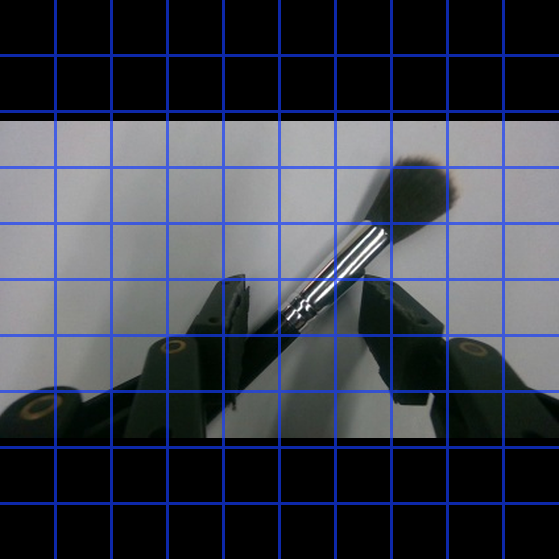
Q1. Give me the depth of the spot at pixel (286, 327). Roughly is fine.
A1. 108 mm.

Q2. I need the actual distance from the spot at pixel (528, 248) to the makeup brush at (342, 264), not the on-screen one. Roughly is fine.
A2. 83 mm.

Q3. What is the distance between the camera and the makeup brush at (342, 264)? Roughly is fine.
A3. 94 mm.

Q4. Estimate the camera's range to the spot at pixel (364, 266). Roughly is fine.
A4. 96 mm.

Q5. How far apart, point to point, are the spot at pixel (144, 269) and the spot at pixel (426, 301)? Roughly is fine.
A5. 113 mm.

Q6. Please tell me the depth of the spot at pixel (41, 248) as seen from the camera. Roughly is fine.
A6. 115 mm.

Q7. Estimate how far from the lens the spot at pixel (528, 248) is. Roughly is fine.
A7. 115 mm.

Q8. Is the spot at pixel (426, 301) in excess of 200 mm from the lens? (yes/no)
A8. No.

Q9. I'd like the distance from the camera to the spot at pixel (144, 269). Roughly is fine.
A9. 114 mm.

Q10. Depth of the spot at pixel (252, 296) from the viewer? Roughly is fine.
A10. 113 mm.

